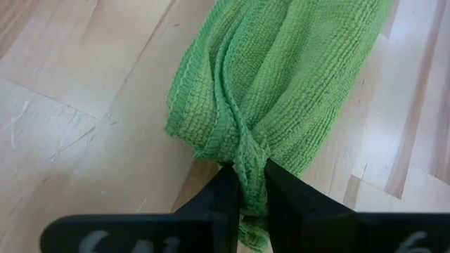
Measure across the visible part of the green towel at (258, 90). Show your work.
True span ≈ 8.3 cm
Edge pixels: (185, 51), (329, 129)
Apparent span = √((329 - 185)² + (129 - 51)²) = 164 px
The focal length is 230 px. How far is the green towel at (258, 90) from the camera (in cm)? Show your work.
Distance from the camera = focal length · true span / apparent span = 230 · 8.3 / 164 = 11.6 cm
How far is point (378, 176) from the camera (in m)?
0.142
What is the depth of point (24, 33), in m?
0.092
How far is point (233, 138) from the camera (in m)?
0.099
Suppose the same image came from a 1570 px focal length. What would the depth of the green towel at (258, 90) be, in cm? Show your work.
Distance from the camera = focal length · true span / apparent span = 1570 · 8.3 / 164 = 79.5 cm
